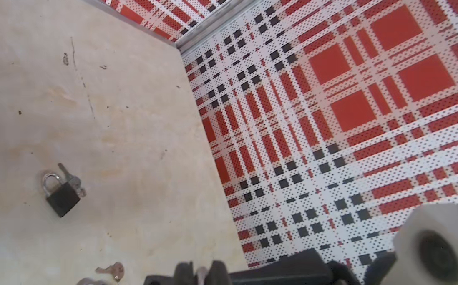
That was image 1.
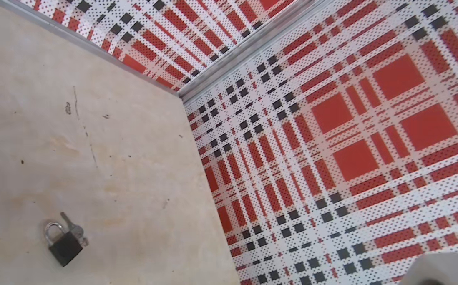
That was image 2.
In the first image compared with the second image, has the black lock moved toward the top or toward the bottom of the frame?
Toward the top.
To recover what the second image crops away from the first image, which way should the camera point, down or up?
Down.
